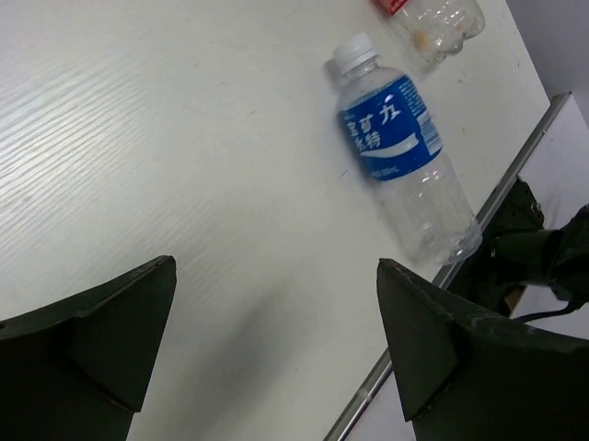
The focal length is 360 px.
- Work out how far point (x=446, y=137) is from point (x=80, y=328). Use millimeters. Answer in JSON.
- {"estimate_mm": 396}
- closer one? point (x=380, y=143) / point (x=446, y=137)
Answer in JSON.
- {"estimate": "point (x=380, y=143)"}
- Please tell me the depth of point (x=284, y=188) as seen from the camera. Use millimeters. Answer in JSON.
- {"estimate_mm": 293}
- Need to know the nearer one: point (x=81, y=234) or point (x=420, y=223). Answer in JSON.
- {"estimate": "point (x=81, y=234)"}
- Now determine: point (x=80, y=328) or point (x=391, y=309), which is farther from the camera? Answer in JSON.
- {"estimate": "point (x=391, y=309)"}
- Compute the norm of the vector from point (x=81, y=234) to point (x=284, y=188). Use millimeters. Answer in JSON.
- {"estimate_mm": 148}
